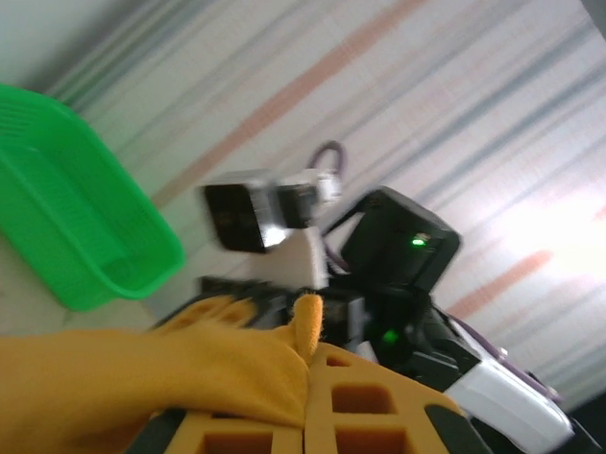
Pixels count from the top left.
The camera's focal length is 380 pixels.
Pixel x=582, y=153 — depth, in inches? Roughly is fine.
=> 27 in.
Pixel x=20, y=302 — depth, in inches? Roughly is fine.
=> 18 in.
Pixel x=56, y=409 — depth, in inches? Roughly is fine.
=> 3 in.
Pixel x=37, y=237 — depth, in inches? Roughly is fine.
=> 19 in.
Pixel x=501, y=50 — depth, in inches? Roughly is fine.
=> 26 in.
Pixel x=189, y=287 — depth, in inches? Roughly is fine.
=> 29 in.
